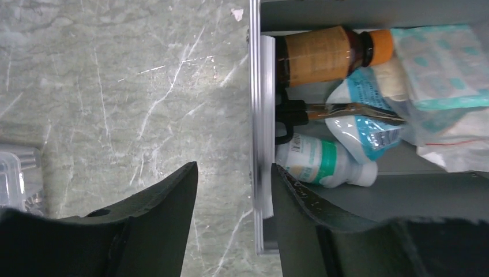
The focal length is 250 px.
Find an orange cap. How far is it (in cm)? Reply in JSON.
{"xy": [381, 36], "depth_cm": 20.2}
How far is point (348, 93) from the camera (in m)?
0.235
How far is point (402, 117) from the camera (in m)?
0.224
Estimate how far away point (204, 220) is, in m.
0.291
